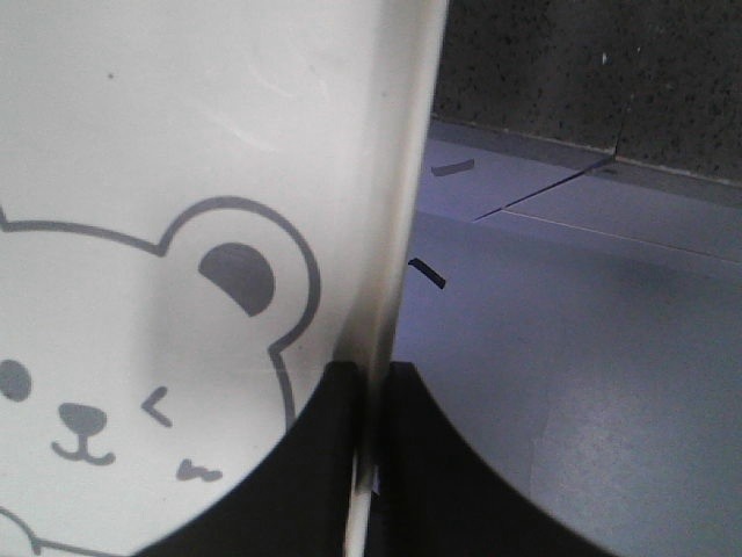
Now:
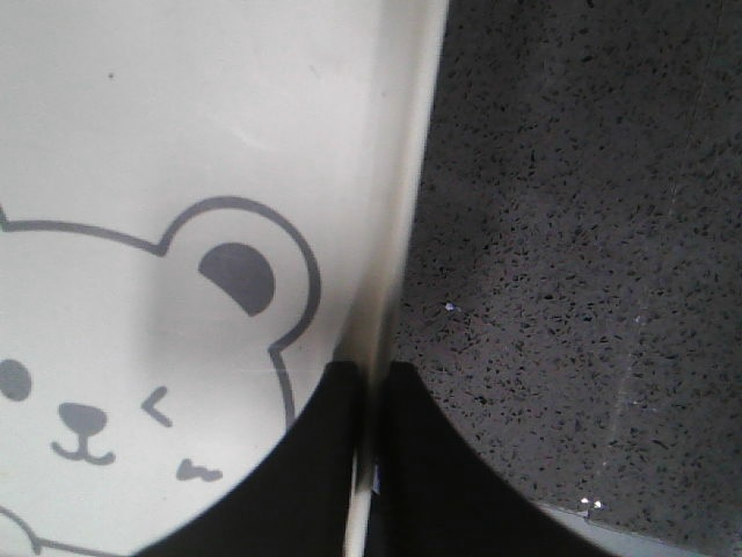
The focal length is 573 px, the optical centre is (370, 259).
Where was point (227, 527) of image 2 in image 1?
on the gripper
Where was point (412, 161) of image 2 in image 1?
moved
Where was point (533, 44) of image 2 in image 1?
out of view
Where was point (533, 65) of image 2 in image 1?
out of view
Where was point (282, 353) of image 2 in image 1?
moved
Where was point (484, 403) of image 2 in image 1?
[510, 46]
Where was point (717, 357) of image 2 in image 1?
out of view
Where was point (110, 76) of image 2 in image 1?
moved
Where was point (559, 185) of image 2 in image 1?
out of view
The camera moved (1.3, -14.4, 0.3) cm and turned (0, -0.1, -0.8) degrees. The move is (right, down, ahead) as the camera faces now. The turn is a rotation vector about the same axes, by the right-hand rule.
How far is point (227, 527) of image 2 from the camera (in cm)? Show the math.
Same point in image 1: it moves with the camera, so can't triangulate
Depth by eye ≈ 6.3 cm
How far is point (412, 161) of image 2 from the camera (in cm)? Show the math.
Same point in image 1: it moved, so can't triangulate
Depth by eye ≈ 12.0 cm
